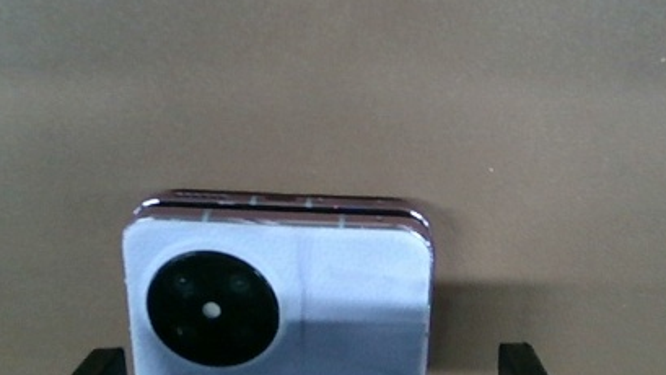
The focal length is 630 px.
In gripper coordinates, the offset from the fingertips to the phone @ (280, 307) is 0.2 inches to the left, 0.9 inches up and 0.8 inches back.
